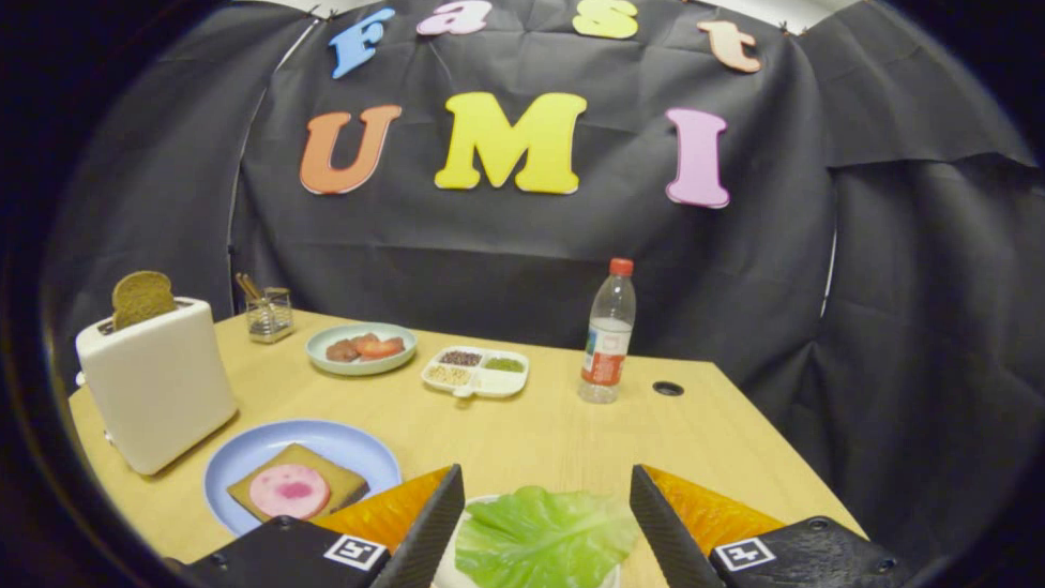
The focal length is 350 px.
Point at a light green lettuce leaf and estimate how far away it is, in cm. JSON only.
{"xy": [545, 542], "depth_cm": 18.2}
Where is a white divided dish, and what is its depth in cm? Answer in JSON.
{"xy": [473, 381], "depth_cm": 50.9}
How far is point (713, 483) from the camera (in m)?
0.308
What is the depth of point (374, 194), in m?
0.759
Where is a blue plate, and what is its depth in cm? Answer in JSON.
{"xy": [326, 437], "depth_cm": 29.0}
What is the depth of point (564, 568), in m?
0.162
